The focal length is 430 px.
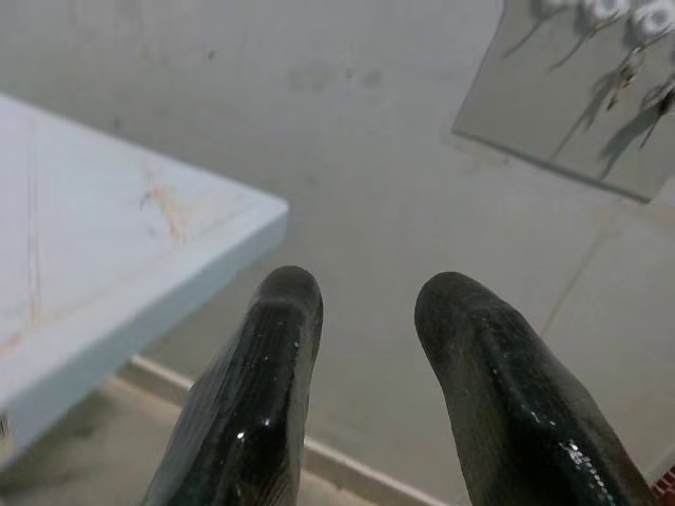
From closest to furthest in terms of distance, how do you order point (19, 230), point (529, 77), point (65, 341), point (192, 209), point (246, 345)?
point (246, 345) < point (65, 341) < point (19, 230) < point (192, 209) < point (529, 77)

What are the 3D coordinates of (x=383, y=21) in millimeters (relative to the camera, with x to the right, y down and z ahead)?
(59, -322, 595)

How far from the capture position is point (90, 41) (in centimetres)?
83.5

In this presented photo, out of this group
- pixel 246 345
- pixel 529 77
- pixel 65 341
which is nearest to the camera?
pixel 246 345

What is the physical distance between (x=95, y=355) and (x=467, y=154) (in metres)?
0.533

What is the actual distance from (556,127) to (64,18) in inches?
36.06

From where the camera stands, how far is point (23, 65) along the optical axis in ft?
2.869

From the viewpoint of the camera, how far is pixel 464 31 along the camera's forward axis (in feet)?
1.859

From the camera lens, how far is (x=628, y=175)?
57.0 cm

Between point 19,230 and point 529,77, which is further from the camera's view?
point 529,77

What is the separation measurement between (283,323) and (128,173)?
48.7 cm

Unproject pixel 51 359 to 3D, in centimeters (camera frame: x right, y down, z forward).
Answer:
(-16.8, 6.2, 24.6)

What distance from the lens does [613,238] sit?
609mm

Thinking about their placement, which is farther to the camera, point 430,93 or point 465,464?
point 430,93

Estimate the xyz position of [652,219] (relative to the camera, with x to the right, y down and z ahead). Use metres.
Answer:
(0.427, -0.045, 0.585)

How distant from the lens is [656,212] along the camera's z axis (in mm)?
579

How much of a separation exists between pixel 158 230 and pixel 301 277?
0.355m

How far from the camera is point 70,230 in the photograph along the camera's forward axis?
0.365 meters

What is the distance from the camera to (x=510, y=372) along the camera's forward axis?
6.3 centimetres

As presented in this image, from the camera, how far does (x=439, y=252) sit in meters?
0.695

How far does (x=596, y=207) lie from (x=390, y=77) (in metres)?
0.344

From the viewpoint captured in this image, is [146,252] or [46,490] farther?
[46,490]

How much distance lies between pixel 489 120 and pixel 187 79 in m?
0.547
